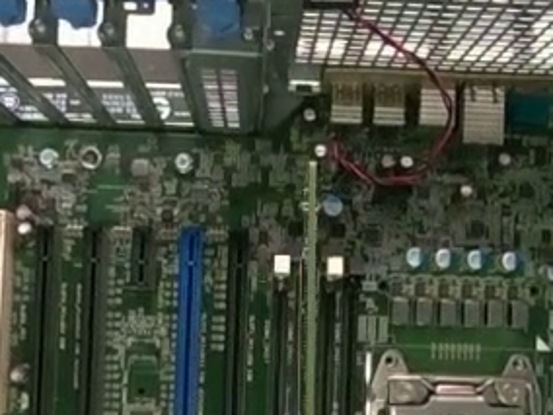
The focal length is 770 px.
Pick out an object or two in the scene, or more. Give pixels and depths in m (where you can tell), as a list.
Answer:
- ram (312, 388)
- green motherboard (466, 193): 0.327 m

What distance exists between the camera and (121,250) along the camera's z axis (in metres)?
0.331

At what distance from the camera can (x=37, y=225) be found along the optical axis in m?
0.324

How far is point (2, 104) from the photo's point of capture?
30.1 cm

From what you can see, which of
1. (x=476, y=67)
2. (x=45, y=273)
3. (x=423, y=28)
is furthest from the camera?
(x=45, y=273)

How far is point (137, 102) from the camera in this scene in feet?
0.964

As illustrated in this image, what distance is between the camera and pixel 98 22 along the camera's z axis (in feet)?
0.757

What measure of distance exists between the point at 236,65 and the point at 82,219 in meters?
0.127

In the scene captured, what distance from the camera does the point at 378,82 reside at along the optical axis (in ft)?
1.054

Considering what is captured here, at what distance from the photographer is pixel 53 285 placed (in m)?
0.323

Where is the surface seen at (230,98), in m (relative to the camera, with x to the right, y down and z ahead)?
(-0.017, -0.039, 0.280)

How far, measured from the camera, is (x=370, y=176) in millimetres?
337

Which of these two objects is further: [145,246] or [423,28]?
[145,246]

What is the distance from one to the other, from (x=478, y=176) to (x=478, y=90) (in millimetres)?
43

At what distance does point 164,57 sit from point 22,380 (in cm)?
15.7

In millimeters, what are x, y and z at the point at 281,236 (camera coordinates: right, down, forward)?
(2, 13, 335)

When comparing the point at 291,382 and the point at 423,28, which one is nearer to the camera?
the point at 423,28

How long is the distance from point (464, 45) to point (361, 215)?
0.294 ft
